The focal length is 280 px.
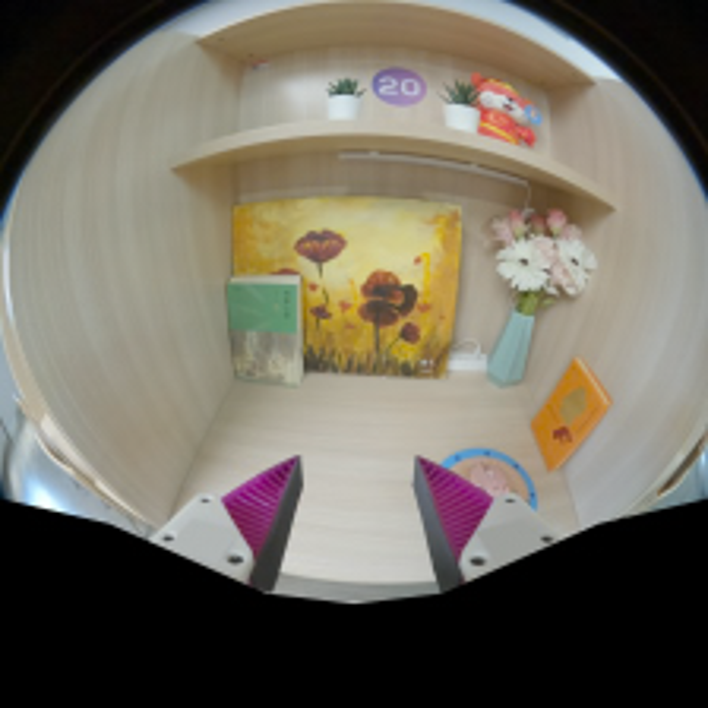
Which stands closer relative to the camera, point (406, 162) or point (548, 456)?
point (548, 456)

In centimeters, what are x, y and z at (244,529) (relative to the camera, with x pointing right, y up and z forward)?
(-4.0, -6.5, 8.0)

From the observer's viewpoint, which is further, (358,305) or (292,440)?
(358,305)

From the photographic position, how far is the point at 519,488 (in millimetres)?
392

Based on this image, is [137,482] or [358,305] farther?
[358,305]

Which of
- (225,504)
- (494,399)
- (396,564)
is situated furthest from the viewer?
(494,399)

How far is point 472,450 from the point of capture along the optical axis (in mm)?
475

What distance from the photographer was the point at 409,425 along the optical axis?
0.535m

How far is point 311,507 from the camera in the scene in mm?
391

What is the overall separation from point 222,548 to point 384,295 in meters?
0.548

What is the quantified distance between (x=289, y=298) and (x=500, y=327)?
1.762 ft

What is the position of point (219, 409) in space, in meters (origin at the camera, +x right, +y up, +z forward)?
(-0.303, -0.126, 0.561)

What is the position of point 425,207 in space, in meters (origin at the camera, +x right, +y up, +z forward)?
(0.140, 0.291, 0.484)

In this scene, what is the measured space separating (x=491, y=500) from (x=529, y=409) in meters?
0.589

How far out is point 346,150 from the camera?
0.435m

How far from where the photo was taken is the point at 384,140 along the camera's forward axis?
1.030 ft

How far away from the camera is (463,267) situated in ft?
1.944

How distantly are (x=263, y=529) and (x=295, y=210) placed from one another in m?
0.571

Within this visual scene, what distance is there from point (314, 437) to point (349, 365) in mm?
200

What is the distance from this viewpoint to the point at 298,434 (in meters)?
0.515

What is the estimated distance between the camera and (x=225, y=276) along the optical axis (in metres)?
0.552

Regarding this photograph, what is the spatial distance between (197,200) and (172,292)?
183mm

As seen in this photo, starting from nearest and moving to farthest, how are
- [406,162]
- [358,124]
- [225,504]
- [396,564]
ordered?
[225,504] < [358,124] < [396,564] < [406,162]
